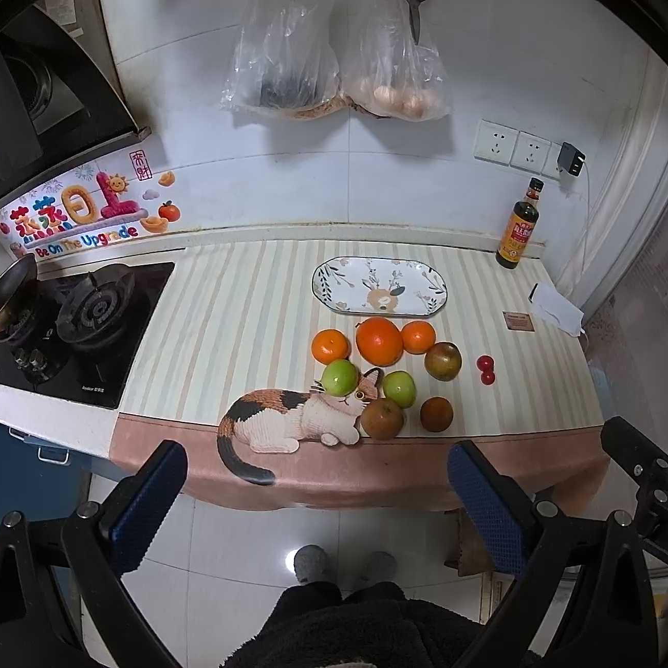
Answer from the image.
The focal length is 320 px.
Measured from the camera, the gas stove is 23 in away.
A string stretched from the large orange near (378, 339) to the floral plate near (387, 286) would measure 7 in.
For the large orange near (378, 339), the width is 3 in.
